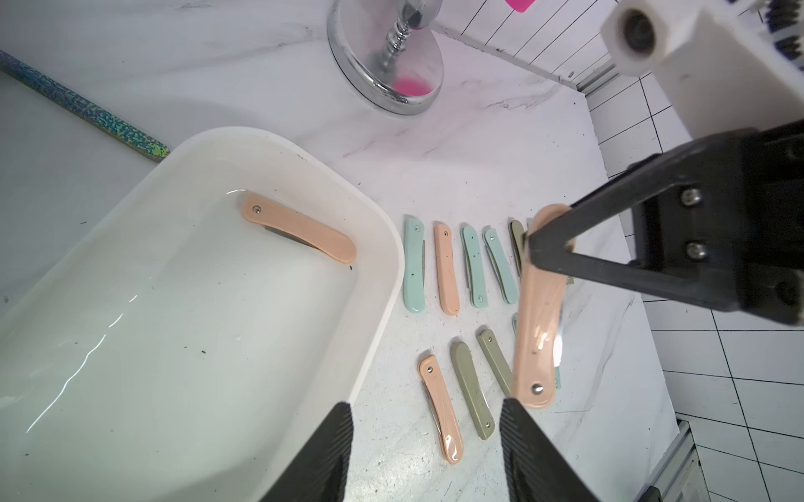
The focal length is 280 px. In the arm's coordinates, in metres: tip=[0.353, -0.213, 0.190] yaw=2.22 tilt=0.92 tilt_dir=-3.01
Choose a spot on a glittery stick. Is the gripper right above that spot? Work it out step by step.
Glittery stick: pixel (83, 106)
Going straight down, the gripper lands at: (303, 370)
Error right in the picture ~ -0.160 m
Error up in the picture ~ 0.166 m
Picture right, in the arm's axes = (cos(yaw), sin(yaw)) = (cos(2.22), sin(2.22)) = (-0.605, 0.797)
Picture up, in the arm's axes = (-sin(yaw), cos(yaw)) = (-0.797, -0.605)
Move = error right * picture right + error up * picture up = -0.160 * (-0.605, 0.797) + 0.166 * (-0.797, -0.605) = (-0.036, -0.228) m
New position = tip + move = (0.353, -0.213) + (-0.036, -0.228) = (0.317, -0.441) m
Distance to move = sqrt((-0.036)**2 + (-0.228)**2) = 0.231 m
Lined up (within 0.02 m)? 0.231 >= 0.02, so no
